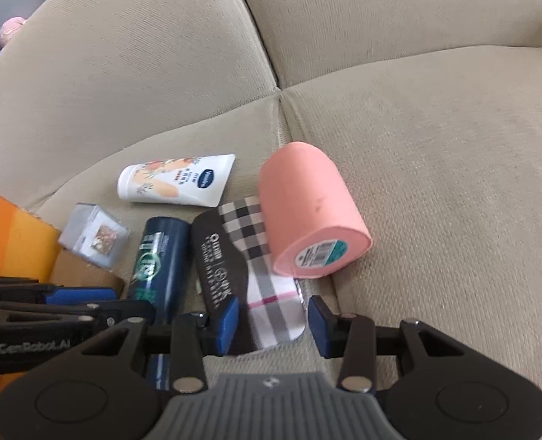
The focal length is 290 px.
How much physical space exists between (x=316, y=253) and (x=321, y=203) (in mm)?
27

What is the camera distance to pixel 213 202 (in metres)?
0.228

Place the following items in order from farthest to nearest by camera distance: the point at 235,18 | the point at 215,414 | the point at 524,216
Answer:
the point at 235,18
the point at 524,216
the point at 215,414

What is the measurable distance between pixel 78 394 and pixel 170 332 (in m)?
0.042

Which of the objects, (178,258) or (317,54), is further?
(317,54)

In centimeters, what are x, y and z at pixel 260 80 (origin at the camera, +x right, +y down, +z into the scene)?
(-1.4, -18.2, 33.8)

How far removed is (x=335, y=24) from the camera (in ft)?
0.960

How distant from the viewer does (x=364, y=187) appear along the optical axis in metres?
0.192

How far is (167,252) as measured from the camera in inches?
7.25

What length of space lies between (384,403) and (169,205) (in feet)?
0.800

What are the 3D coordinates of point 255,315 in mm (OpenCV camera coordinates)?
(-8, 50, 144)

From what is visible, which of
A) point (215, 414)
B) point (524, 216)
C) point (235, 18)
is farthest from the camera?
point (235, 18)

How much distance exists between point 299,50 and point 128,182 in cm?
26.0

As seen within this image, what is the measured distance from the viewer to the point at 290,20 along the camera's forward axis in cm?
28.9

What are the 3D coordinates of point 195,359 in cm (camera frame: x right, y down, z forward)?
(-2.0, 3.6, 6.6)

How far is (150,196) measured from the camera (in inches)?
9.59

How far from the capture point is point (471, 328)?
0.381 ft

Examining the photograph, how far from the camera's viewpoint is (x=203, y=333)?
9.3 centimetres

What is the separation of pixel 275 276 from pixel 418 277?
0.277 feet

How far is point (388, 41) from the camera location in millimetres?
304

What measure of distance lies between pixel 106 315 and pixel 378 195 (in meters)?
0.187

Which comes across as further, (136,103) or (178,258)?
(136,103)
